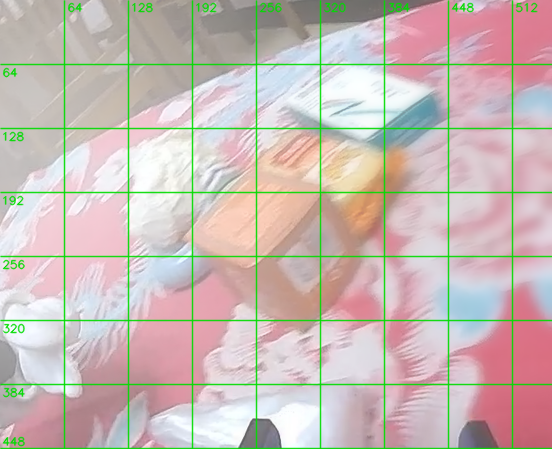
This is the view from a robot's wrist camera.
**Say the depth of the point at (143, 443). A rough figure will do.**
Approx. 21 cm

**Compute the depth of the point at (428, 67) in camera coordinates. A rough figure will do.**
Approx. 31 cm

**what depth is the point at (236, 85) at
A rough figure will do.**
Approx. 42 cm

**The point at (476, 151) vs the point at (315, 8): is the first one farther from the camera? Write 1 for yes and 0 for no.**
0

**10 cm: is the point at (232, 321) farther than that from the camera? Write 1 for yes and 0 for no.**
1

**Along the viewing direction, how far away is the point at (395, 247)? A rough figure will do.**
Approx. 21 cm

